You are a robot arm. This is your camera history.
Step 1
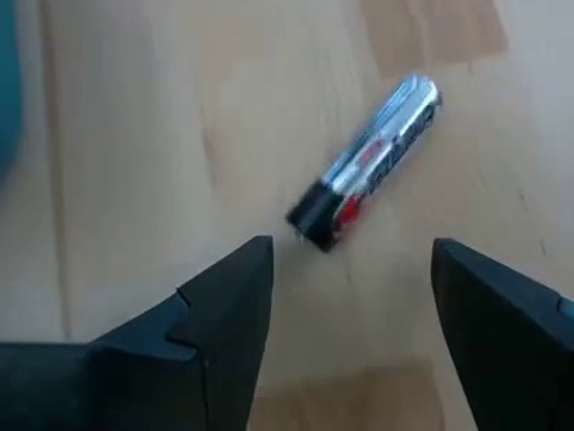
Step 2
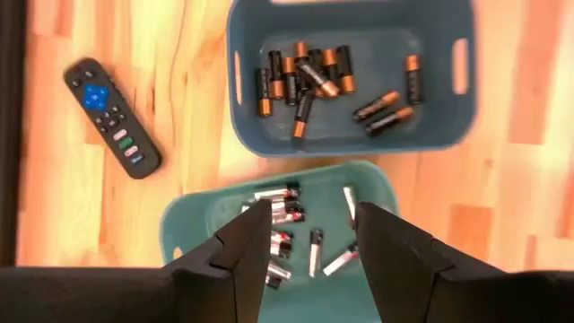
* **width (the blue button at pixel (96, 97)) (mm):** 23
